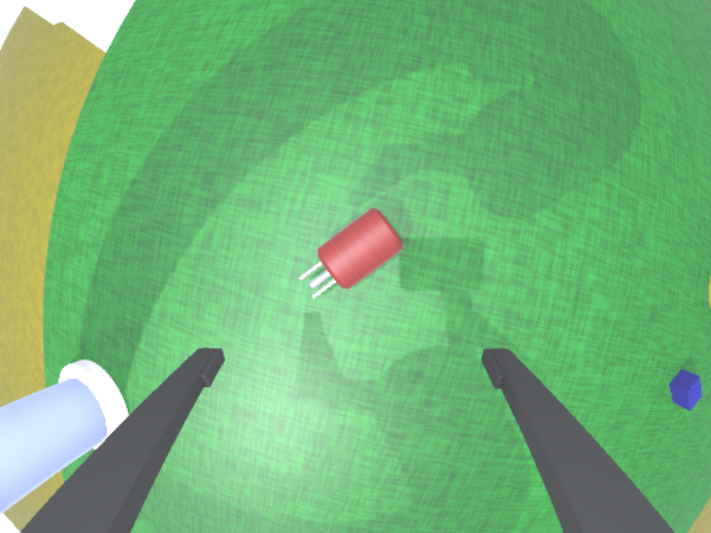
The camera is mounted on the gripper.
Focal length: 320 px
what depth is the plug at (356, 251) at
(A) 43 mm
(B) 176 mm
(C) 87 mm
B
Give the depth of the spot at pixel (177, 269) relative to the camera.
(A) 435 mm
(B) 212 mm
B
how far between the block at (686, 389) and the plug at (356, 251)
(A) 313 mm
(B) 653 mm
A
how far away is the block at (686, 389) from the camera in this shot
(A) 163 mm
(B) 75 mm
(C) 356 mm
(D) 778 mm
A
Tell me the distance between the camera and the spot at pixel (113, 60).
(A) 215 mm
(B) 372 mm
A
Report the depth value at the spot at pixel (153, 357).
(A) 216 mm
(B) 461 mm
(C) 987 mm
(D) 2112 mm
A
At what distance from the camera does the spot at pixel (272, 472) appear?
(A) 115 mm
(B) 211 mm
B
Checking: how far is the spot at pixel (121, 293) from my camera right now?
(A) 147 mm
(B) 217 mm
B
